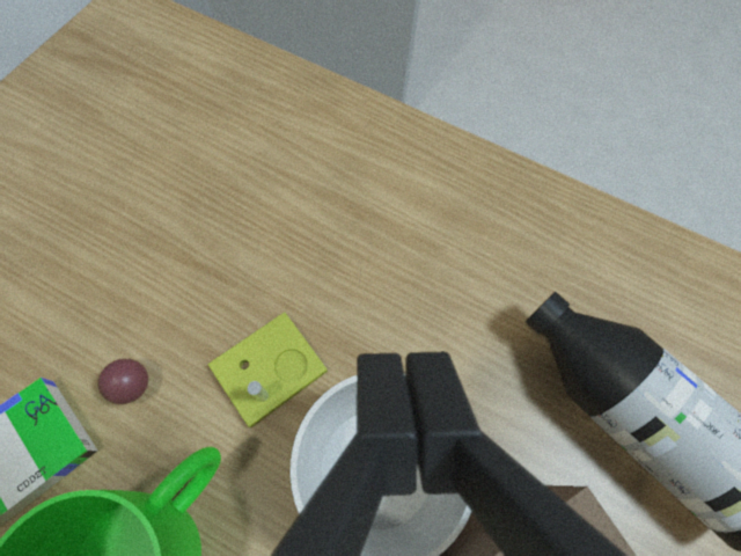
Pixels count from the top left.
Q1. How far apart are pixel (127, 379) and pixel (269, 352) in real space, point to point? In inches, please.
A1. 4

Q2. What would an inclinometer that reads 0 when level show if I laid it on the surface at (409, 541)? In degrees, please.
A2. 83

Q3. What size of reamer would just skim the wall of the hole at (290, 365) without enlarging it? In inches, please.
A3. 1

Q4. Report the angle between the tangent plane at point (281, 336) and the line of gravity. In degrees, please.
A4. 90

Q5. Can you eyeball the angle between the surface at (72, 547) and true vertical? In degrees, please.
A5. 6

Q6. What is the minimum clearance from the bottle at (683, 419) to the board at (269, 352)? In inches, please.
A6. 6

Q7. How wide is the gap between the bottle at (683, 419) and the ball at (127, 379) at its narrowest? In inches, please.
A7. 10

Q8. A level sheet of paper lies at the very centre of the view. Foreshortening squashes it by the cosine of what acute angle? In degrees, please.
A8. 23

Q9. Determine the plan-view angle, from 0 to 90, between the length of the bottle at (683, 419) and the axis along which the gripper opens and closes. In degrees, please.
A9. 48

